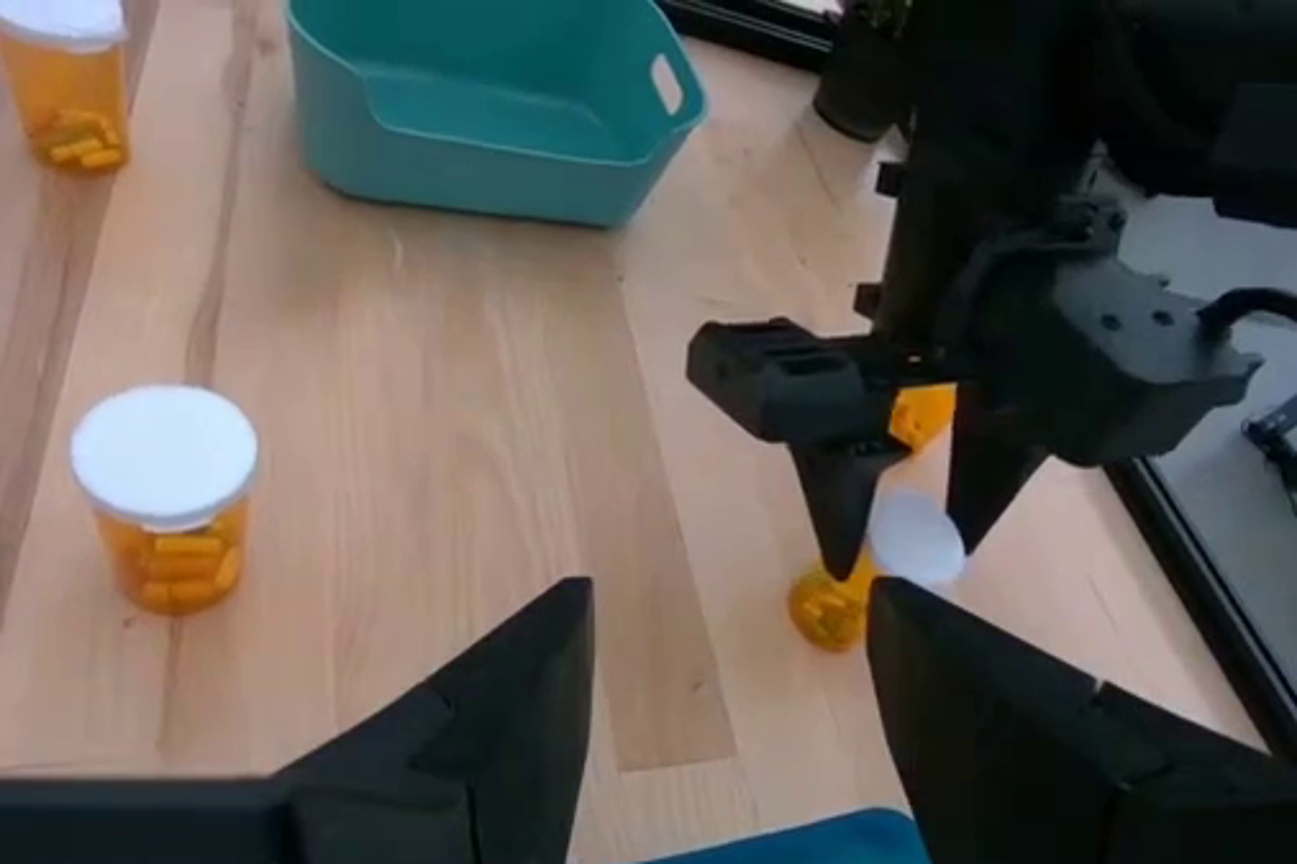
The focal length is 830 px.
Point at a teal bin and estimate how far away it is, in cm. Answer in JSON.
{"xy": [501, 106], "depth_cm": 49.3}
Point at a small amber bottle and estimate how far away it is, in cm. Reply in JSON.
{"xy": [165, 439], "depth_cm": 22.7}
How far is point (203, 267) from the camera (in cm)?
34.7
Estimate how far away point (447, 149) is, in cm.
38.3
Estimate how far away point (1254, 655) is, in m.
0.43
